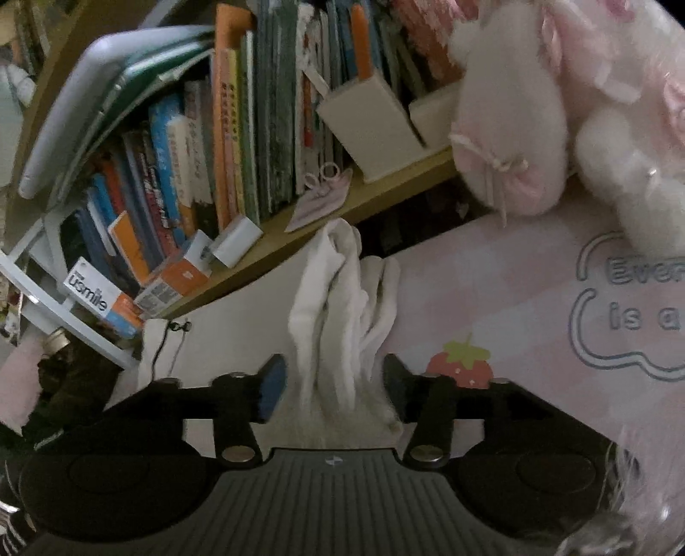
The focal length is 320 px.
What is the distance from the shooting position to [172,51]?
19.1 cm

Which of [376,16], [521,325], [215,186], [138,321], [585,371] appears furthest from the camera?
[138,321]

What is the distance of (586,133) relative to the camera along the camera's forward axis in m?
0.099

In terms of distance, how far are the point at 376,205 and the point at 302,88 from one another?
0.121 m

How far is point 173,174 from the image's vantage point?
0.302 meters

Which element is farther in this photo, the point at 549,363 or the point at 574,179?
the point at 574,179

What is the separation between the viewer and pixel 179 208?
0.337 metres

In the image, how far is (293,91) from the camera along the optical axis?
0.769 feet

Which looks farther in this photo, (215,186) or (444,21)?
(215,186)

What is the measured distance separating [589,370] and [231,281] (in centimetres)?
30.1

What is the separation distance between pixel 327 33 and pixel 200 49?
12.1 centimetres

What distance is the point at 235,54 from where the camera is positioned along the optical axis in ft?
0.707

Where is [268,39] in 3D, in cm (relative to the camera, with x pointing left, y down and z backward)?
(5.3, -20.3, -20.2)

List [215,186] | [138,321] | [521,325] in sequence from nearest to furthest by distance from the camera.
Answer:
[521,325] < [215,186] < [138,321]

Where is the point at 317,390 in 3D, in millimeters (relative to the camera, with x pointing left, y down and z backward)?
(7, 50, -147)

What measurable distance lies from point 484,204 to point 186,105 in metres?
0.286

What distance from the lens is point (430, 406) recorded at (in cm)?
7.5

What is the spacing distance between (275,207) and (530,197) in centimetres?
24.1

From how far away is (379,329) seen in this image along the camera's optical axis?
186 mm

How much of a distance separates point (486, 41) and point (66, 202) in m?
0.475

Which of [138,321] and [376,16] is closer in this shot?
[376,16]

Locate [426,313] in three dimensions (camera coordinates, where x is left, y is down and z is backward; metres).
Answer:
(-0.055, 0.016, -0.184)

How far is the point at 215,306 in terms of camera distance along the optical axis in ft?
0.891
